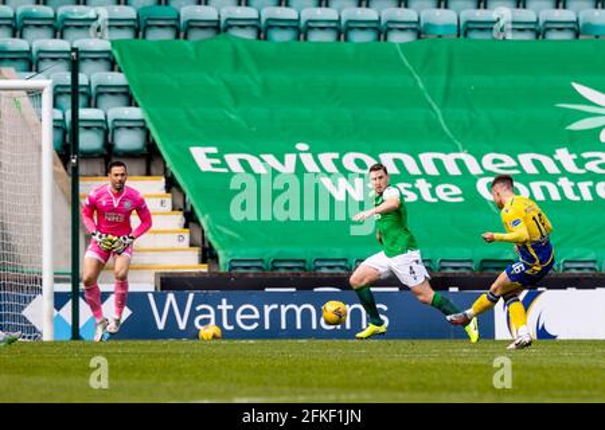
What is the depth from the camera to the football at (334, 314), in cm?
1878.1
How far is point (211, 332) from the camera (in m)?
19.578
